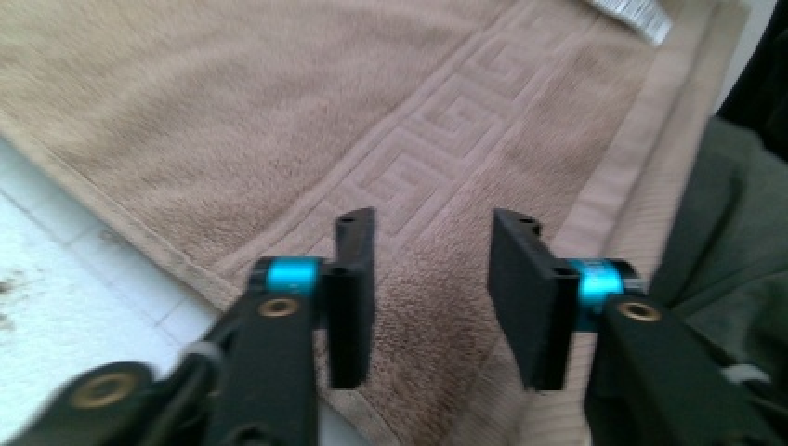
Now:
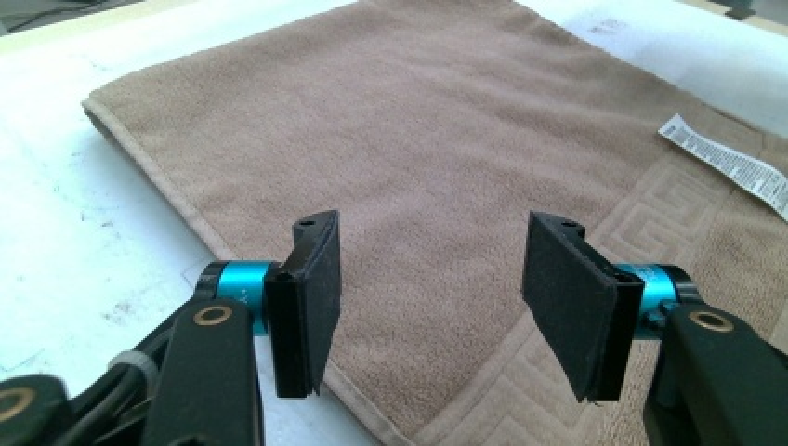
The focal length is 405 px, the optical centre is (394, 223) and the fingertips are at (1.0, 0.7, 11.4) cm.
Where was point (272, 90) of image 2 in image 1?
out of view
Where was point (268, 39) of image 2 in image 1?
out of view
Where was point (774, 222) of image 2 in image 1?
[634, 38]
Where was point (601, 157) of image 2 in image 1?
out of view
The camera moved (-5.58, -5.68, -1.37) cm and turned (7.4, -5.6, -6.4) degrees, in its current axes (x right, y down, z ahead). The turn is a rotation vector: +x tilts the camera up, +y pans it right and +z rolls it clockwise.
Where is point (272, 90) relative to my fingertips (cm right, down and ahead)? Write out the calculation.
Same point in image 1: out of view, so can't triangulate
Estimated depth ≈ 26.8 cm
Right of the camera = (x − centre x) × depth / focal length = (272 − 394) × 26.8 / 405 = -8.1 cm
Down from the camera = (y − centre y) × depth / focal length = (90 − 223) × 26.8 / 405 = -8.8 cm
Offset = (right, down, depth) − fingertips = (-8.1, -8.8, 26.8) − (1.0, 0.7, 11.4) = (-9.1, -9.5, 15.4) cm
Would the fingertips close on that exact spot? no
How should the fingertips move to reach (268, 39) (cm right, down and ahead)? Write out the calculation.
Same point in image 1: out of view, so can't triangulate
Estimated depth ≈ 29.5 cm
Right of the camera = (x − centre x) × depth / focal length = (268 − 394) × 29.5 / 405 = -9.2 cm
Down from the camera = (y − centre y) × depth / focal length = (39 − 223) × 29.5 / 405 = -13.4 cm
Offset = (right, down, depth) − fingertips = (-9.2, -13.4, 29.5) − (1.0, 0.7, 11.4) = (-10.2, -14.1, 18.1) cm
Would the fingertips close on that exact spot? no
